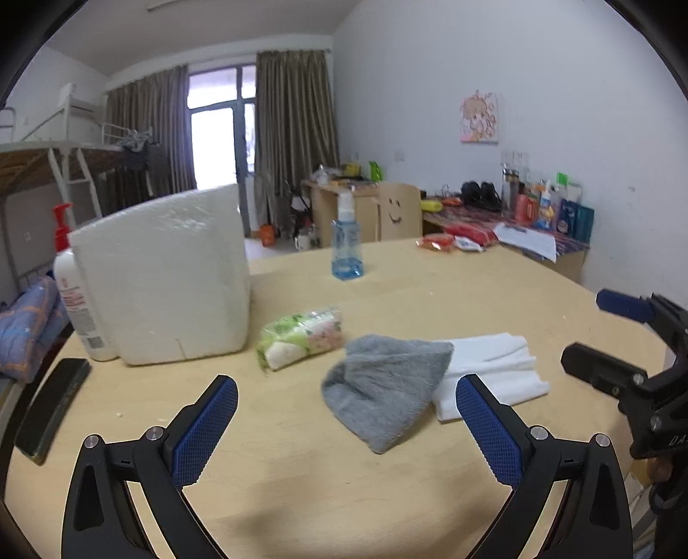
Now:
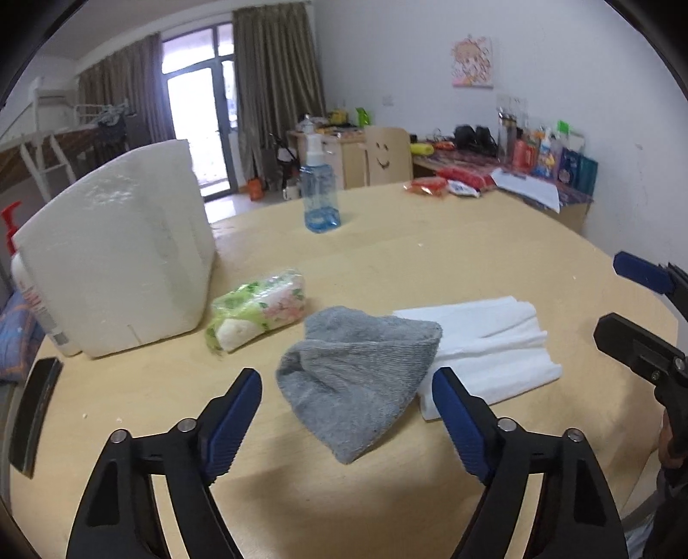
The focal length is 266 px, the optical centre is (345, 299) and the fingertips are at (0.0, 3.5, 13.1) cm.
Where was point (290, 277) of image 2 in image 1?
[331, 312]
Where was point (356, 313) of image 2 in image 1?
[387, 338]
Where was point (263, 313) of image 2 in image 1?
[308, 339]
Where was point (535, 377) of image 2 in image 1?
[527, 391]
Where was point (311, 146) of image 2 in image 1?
[343, 203]
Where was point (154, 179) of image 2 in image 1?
[223, 215]
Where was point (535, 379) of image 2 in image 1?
[527, 392]
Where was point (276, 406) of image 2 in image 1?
[319, 411]
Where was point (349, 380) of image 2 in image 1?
[384, 386]
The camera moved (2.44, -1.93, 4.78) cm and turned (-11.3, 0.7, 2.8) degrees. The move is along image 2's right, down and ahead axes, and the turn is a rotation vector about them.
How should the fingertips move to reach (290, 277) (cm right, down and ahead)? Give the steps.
Match in image 1: (331, 312)
Lens distortion: small
With the camera's turn undone = (331, 312) rotated by (11.3, -0.7, -2.8) degrees = (327, 260)
Disparity in x = 327 - 290 = 37 px
Pixels from centre = 327 - 345 = -18 px
Depth = (focal length * move right - pixels from centre * move ahead) / disparity = (266 * 2.44 - (-18) * 4.78) / 37 = (649.04 - (-86.04)) / 37 = 735.08 / 37 = 19.9 cm
Right of the camera = (x - centre x) * depth / focal length = (290 - 345) * 19.9 / 266 = -4.1 cm
Down from the camera = (y - centre y) * depth / focal length = (277 - 299) * 19.9 / 266 = -1.6 cm
From the fingertips = (right, down, depth) - fingertips = (-4.1, -1.6, 19.9) - (0.0, 3.5, 13.1) = (-4.1, -5.1, 6.8) cm
Between the fingers? no
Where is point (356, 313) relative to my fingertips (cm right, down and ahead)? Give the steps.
Match in image 1: (387, 338)
Lens distortion: small
With the camera's turn undone = (387, 338) rotated by (11.3, -0.7, -2.8) degrees = (384, 283)
Disparity in y = 283 - 313 = -30 px
Pixels from centre = 283 - 299 = -16 px
Depth = (focal length * move down - pixels from centre * move ahead) / disparity = (266 * (-1.93) - (-16) * 4.78) / (-30) = (-513.38 - (-76.48)) / (-30) = -436.9 / (-30) = 14.6 cm
Right of the camera = (x - centre x) * depth / focal length = (356 - 345) * 14.6 / 266 = 0.6 cm
Down from the camera = (y - centre y) * depth / focal length = (313 - 299) * 14.6 / 266 = 0.8 cm
From the fingertips = (right, down, depth) - fingertips = (0.6, 0.8, 14.6) - (0.0, 3.5, 13.1) = (0.6, -2.7, 1.5) cm
Between the fingers? no
